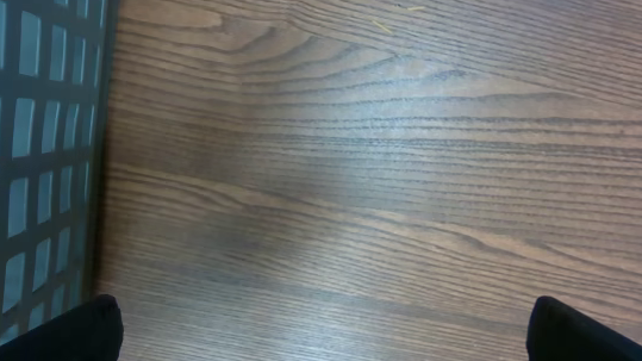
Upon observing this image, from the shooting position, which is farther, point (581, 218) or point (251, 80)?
point (581, 218)

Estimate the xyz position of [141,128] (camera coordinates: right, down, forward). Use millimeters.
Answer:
(-136, -40, 291)

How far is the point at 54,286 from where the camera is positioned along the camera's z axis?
0.771 feet

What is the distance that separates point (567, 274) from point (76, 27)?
398mm

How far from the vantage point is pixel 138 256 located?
0.304 meters

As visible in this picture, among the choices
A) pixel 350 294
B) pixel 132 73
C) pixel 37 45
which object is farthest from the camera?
pixel 350 294

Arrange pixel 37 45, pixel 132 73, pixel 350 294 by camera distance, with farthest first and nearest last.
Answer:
pixel 350 294
pixel 132 73
pixel 37 45

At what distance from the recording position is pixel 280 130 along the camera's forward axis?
11.63 inches

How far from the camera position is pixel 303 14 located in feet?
0.935

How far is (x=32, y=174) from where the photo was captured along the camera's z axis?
7.52 inches

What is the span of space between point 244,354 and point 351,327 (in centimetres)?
9.2

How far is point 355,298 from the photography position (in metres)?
0.317

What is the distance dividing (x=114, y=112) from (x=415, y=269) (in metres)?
0.264

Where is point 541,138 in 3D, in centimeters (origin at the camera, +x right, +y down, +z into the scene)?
(17.5, -3.3, 30.6)

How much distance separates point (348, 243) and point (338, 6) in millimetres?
181

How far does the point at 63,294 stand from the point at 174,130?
134mm

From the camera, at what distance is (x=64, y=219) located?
23.6cm

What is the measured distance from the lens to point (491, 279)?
32.0 centimetres

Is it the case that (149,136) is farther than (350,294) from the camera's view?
No

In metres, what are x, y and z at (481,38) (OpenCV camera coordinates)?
(0.122, -0.108, 0.294)

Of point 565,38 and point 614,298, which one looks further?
point 614,298

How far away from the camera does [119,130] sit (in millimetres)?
290

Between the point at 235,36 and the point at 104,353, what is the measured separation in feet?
0.807
